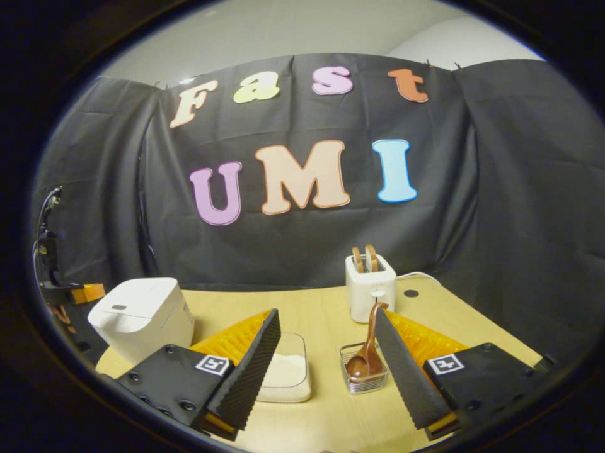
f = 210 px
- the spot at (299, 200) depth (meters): 0.796
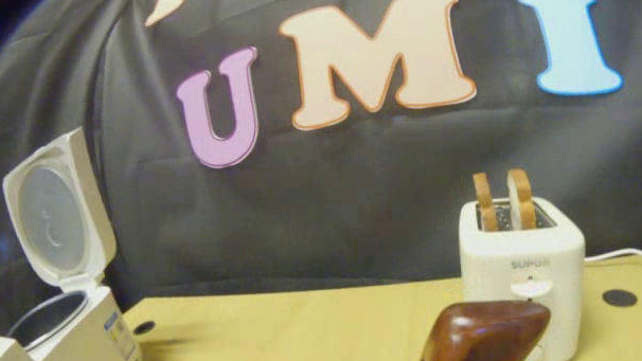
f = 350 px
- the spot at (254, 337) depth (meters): 0.466
